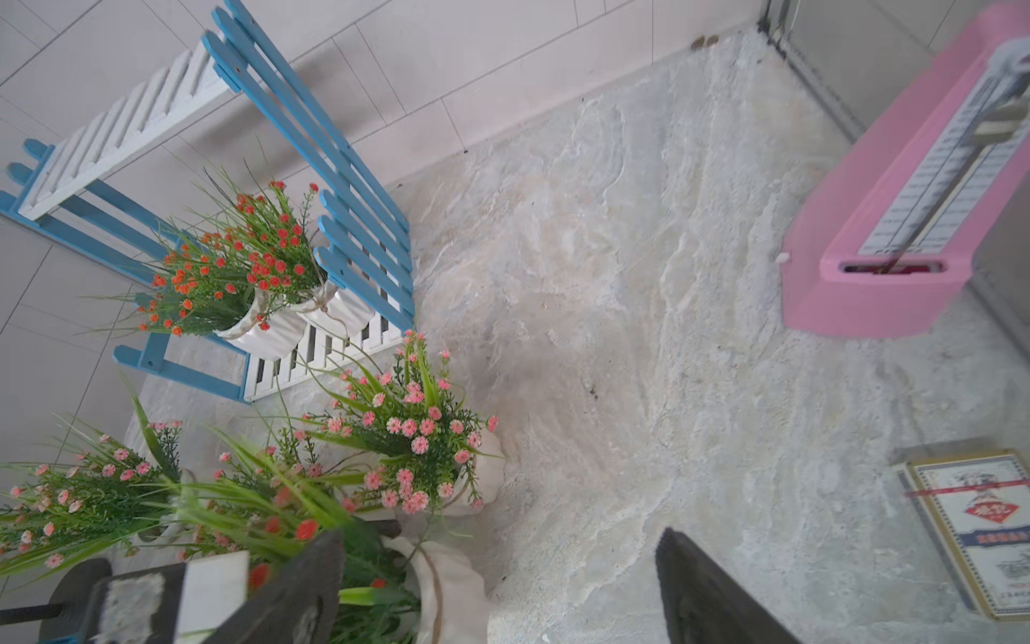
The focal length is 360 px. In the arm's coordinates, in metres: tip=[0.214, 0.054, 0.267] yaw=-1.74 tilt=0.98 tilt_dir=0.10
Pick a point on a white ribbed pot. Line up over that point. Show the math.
White ribbed pot: at (338, 312)
Spot straight below the gripper: (611, 537)
Error right in the picture ≈ -0.290 m
Error up in the picture ≈ 0.229 m
Picture right, in the arm's axes = (cos(yaw), sin(yaw)) = (cos(-1.74), sin(-1.74)) = (-0.168, -0.986)
Picture up, in the arm's axes = (-sin(yaw), cos(yaw)) = (0.986, -0.168)
Move = error right × picture right + error up × picture up = -0.290 × (-0.168, -0.986) + 0.229 × (0.986, -0.168) = (0.275, 0.247) m
Goal = tip + move = (0.214, 0.054) + (0.275, 0.247) = (0.489, 0.301) m
Length of the move = √(0.275² + 0.247²) = 0.370 m
Lined up before the move (within 0.02 m)? 0.370 ≥ 0.02, so no
